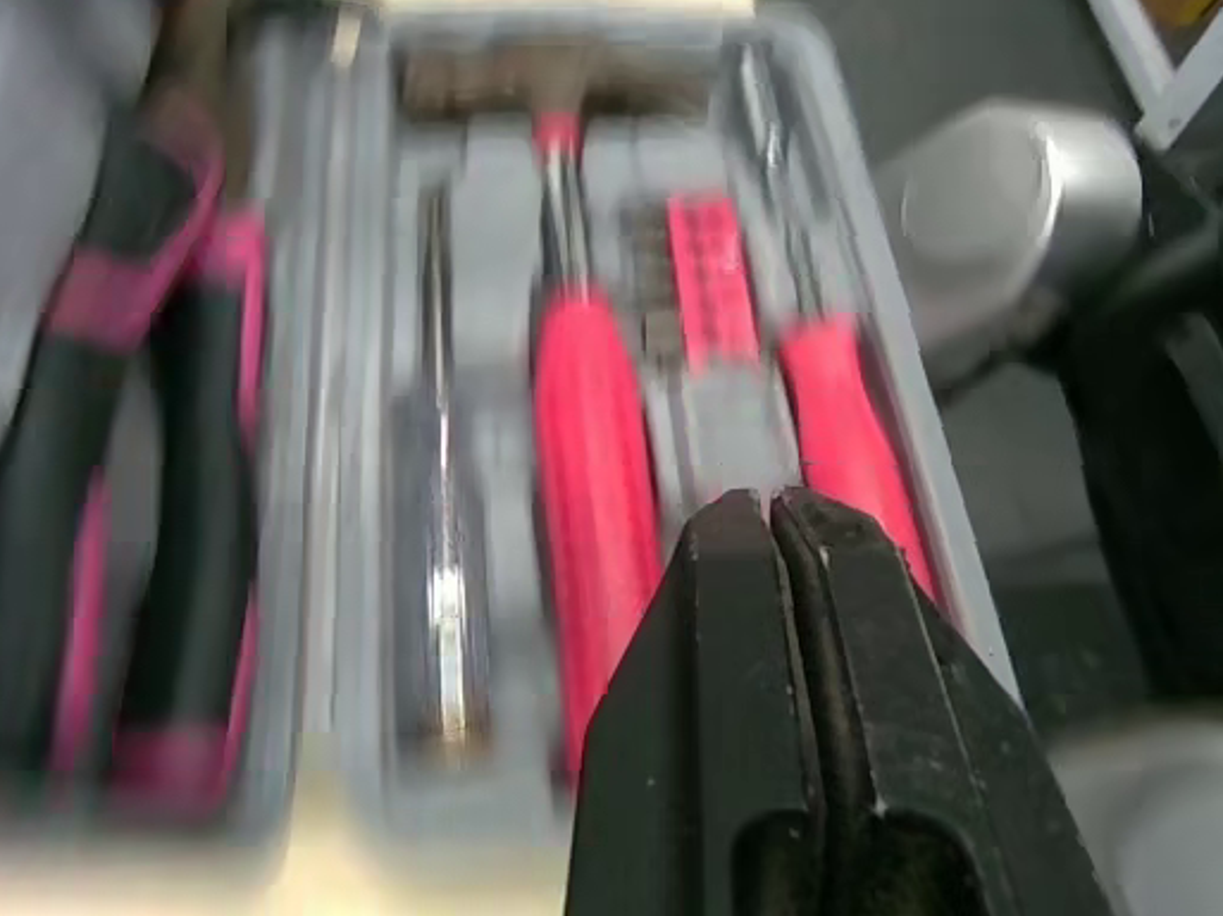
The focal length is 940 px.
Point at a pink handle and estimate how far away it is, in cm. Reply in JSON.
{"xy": [592, 432], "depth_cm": 18.2}
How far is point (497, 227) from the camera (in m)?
0.21
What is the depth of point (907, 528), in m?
0.18
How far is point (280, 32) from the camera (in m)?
0.21
